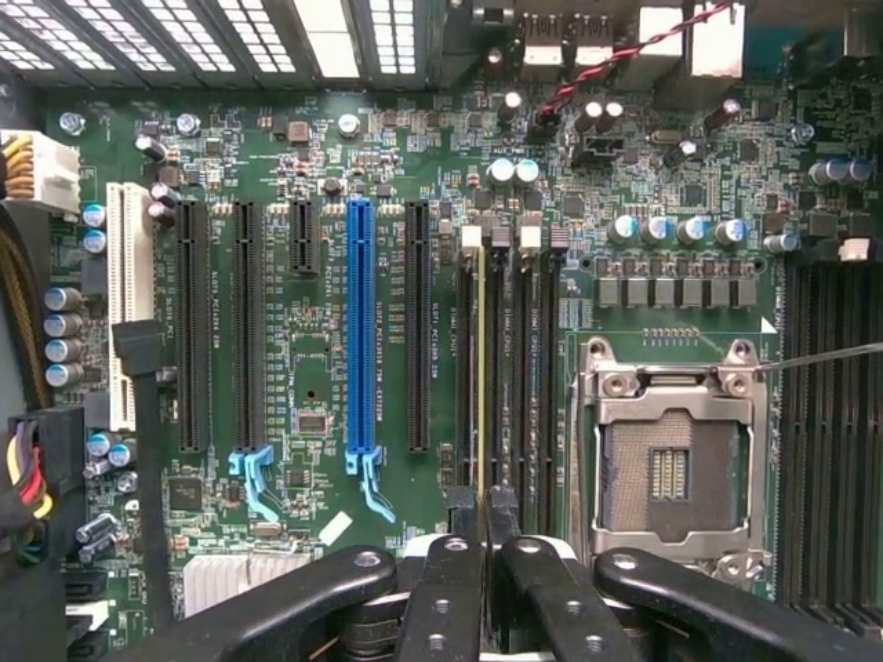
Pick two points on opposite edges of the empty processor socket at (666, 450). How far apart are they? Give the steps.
Physical size ≈ 6.9 cm
Edges: (593, 450), (767, 450)
Size in pixels = 767 − 593 = 174 px
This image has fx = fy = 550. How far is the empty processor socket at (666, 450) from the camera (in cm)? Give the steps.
Depth = focal length × physical size ÷ size in pixels = 550 × 6.9 ÷ 174 = 21.8 cm
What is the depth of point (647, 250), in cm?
20.6
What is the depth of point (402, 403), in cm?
20.5
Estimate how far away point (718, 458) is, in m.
0.21
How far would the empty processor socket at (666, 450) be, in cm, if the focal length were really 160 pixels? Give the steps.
Depth = focal length × physical size ÷ size in pixels = 160 × 6.9 ÷ 174 = 6.3 cm
